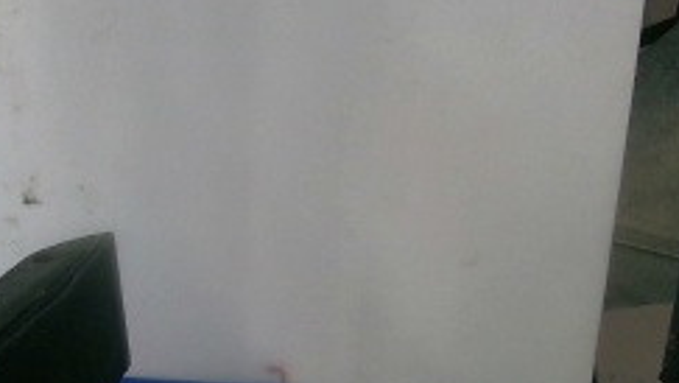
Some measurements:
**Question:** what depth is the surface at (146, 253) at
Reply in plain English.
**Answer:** The camera is separated from the surface at (146, 253) by 27 cm.

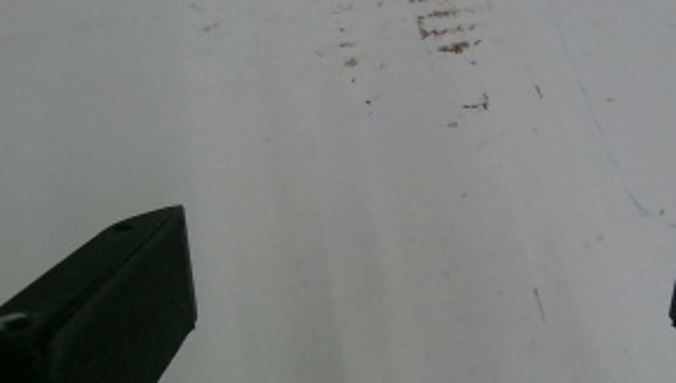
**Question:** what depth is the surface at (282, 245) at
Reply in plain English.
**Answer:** The camera is separated from the surface at (282, 245) by 21 cm.

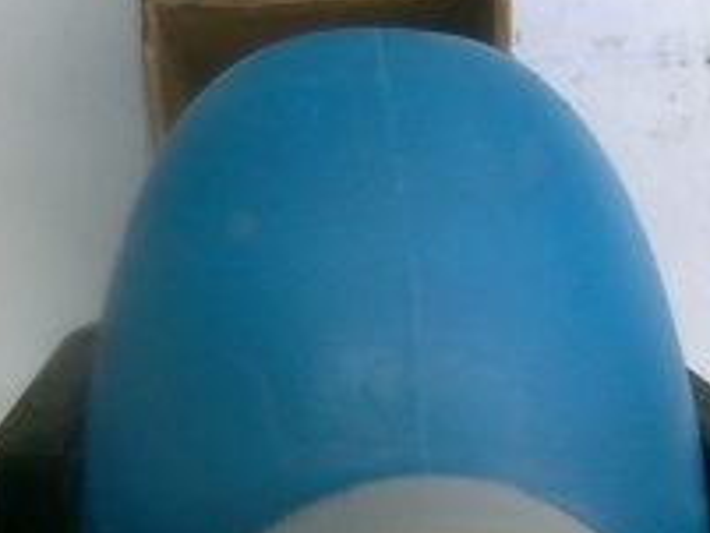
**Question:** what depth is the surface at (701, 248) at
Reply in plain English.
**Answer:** The camera is separated from the surface at (701, 248) by 40 cm.

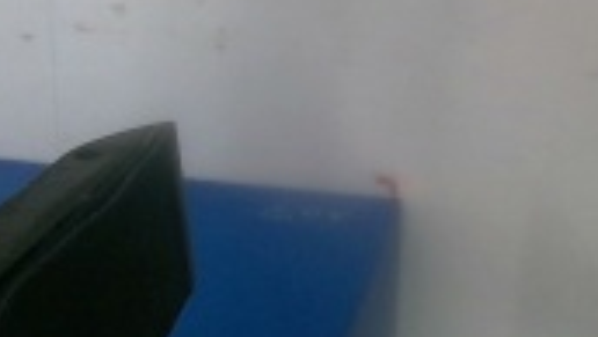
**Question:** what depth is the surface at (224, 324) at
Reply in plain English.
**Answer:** The camera is separated from the surface at (224, 324) by 23 cm.

